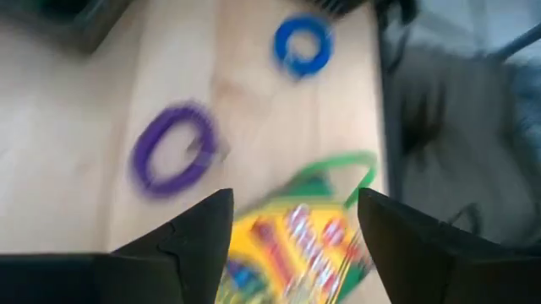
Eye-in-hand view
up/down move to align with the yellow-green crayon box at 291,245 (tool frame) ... down: 47 mm
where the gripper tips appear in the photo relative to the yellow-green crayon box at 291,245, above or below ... above
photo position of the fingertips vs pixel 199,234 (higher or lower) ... higher
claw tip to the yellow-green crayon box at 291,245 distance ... 57 mm
